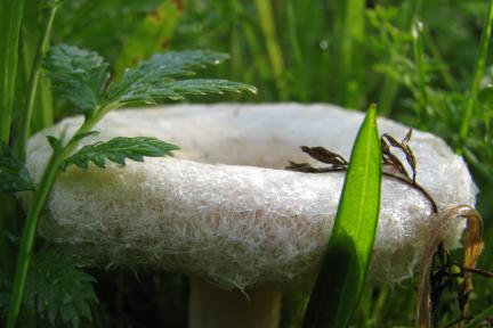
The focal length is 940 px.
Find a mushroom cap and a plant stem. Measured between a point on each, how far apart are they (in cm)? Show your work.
Mushroom cap: pixel (240, 193), depth ~ 16.4 cm
Plant stem: pixel (32, 237), depth ~ 15.6 cm
Gap in the image plane ~ 3.5 cm
Depth gap = 16.4 - 15.6 = 0.8 cm
Distance = sqrt(gap in the image plane**2 + depth gap**2) = sqrt(3.5**2 + 0.8**2) = 3.6 cm
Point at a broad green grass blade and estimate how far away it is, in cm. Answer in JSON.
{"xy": [345, 255], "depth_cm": 16.5}
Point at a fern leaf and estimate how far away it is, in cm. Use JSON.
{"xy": [136, 81], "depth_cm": 17.7}
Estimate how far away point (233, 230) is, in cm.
16.1
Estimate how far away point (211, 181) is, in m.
0.17
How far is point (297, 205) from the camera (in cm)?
16.4
